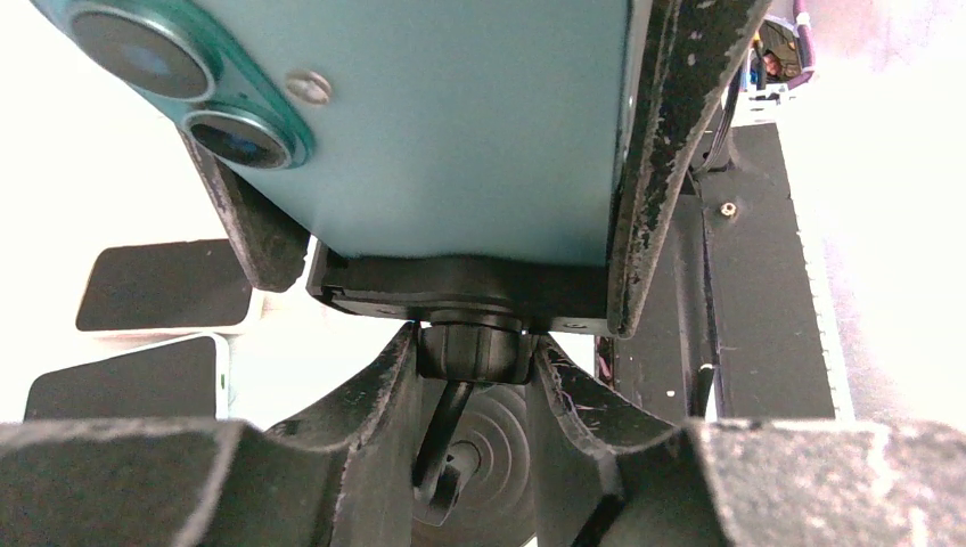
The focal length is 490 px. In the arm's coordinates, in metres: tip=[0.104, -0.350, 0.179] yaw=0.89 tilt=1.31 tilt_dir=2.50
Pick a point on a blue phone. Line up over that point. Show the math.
Blue phone: at (420, 119)
Spot straight below the gripper: (478, 332)
Error right in the image ≈ 0.007 m (as if seen from straight overhead; perspective puts the point's pixel left of the landing spot)
Error up in the image ≈ 0.008 m
Image right, in the arm's axes = (cos(yaw), sin(yaw)) = (cos(0.89), sin(0.89)) = (0.629, 0.777)
Image up, in the arm's axes = (-sin(yaw), cos(yaw)) = (-0.777, 0.629)
Move = error right × image right + error up × image up = 0.007 × (0.629, 0.777) + 0.008 × (-0.777, 0.629) = (-0.002, 0.010) m
New position = tip + move = (0.104, -0.350) + (-0.002, 0.010) = (0.102, -0.340) m
Distance to move = √((-0.002)² + 0.010²) = 0.010 m
Lined up to begin with (within 0.02 m)? 0.010 < 0.02, so yes
